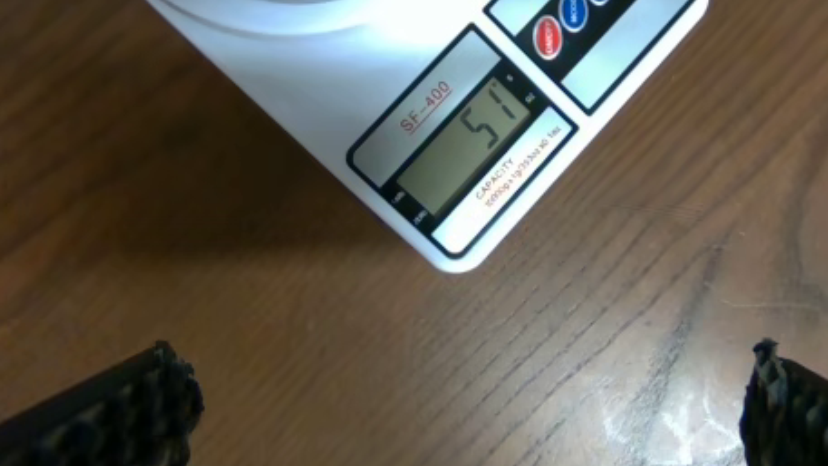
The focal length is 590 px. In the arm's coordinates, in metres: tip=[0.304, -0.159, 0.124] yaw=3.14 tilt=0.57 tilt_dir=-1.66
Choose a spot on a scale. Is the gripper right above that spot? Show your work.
Scale: pixel (444, 80)
Where the gripper would land: (454, 309)
Error right in the picture ≈ -0.005 m
Error up in the picture ≈ 0.083 m
Picture right, in the arm's axes = (cos(yaw), sin(yaw)) = (cos(3.14), sin(3.14)) = (-1.000, 0.002)
Picture up, in the arm's axes = (-sin(yaw), cos(yaw)) = (-0.002, -1.000)
Move = error right × picture right + error up × picture up = -0.005 × (-1.000, 0.002) + 0.083 × (-0.002, -1.000) = (0.005, -0.083) m
Target = tip + move = (0.304, -0.159) + (0.005, -0.083) = (0.309, -0.242) m
Length of the move = √(0.005² + (-0.083)²) = 0.083 m
Lined up (within 0.02 m)? 0.083 ≥ 0.02, so no
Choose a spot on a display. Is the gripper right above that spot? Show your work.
Display: pixel (493, 116)
Where the gripper would land: (454, 309)
Error right in the picture ≈ 0.013 m
Error up in the picture ≈ 0.071 m
Picture right, in the arm's axes = (cos(yaw), sin(yaw)) = (cos(3.14), sin(3.14)) = (-1.000, 0.002)
Picture up, in the arm's axes = (-sin(yaw), cos(yaw)) = (-0.002, -1.000)
Move = error right × picture right + error up × picture up = 0.013 × (-1.000, 0.002) + 0.071 × (-0.002, -1.000) = (-0.013, -0.071) m
Target = tip + move = (0.304, -0.159) + (-0.013, -0.071) = (0.291, -0.230) m
Length of the move = √((-0.013)² + (-0.071)²) = 0.072 m
Lined up (within 0.02 m)? 0.072 ≥ 0.02, so no
